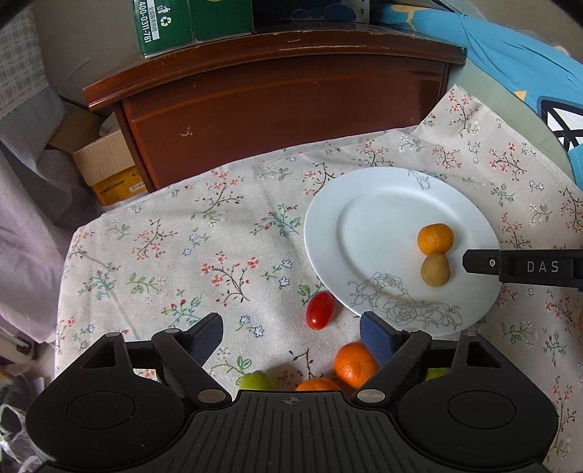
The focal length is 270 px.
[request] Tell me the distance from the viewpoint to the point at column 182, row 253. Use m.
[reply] Approximately 0.258 m.
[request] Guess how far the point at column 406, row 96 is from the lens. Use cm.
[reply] 32.2 cm from the camera.
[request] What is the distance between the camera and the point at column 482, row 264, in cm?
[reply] Somewhere near 16.6 cm.
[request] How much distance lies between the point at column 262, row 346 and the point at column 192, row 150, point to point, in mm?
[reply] 236 mm
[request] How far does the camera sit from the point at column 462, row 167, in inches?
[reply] Somewhere near 12.8 in.
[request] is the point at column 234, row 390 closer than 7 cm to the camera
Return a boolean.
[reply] False
